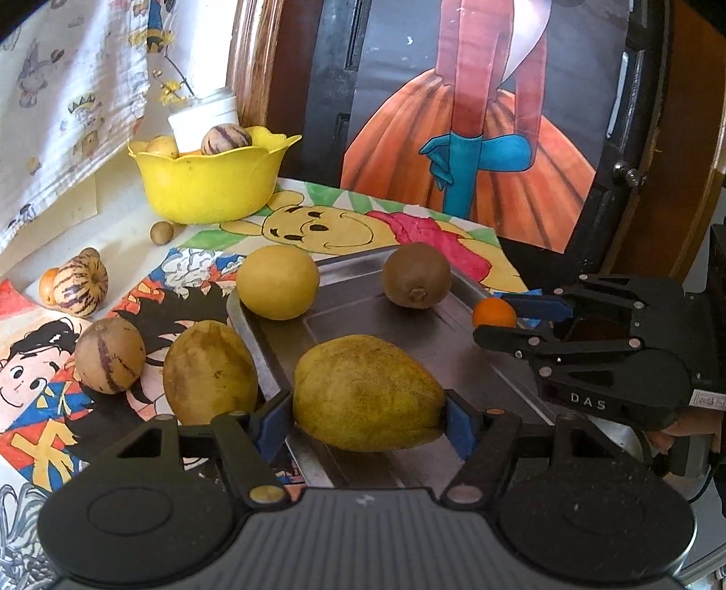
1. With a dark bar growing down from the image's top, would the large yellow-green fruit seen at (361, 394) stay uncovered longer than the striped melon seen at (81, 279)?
yes
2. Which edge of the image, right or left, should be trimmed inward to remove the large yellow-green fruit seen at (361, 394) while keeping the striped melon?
right
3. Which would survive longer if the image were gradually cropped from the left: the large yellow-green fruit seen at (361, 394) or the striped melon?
the large yellow-green fruit
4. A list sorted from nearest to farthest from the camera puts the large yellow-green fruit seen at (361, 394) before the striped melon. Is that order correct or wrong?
correct
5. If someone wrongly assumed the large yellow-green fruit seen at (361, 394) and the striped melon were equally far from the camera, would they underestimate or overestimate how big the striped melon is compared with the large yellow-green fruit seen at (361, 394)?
underestimate
